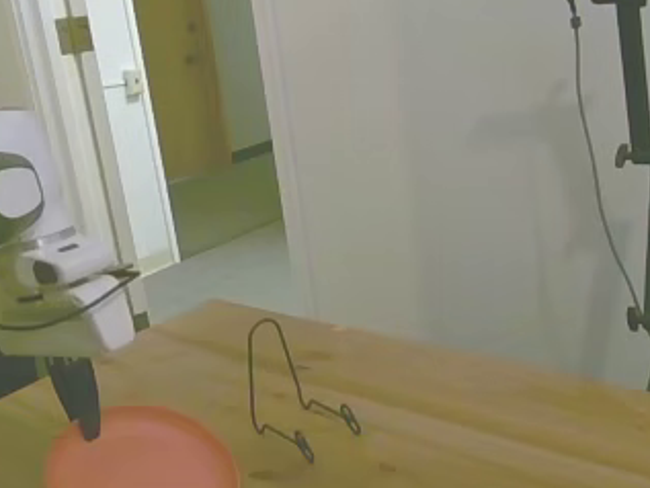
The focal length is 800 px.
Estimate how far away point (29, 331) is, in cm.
83.5
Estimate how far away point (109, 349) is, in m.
0.77
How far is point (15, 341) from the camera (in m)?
0.86
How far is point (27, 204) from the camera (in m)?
0.74
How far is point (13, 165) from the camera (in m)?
0.73
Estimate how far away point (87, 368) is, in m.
0.83
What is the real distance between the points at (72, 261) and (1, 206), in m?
0.09
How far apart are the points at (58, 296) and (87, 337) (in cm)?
4.9
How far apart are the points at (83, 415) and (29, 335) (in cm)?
10.1
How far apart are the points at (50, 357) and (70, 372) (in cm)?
3.3
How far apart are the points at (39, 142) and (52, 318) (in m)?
0.18
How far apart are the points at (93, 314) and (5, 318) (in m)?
0.17
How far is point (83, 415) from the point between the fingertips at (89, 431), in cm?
2.9
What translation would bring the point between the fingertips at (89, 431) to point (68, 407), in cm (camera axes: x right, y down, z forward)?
-1.9, -2.8, -0.9
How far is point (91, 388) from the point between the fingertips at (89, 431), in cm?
5.1
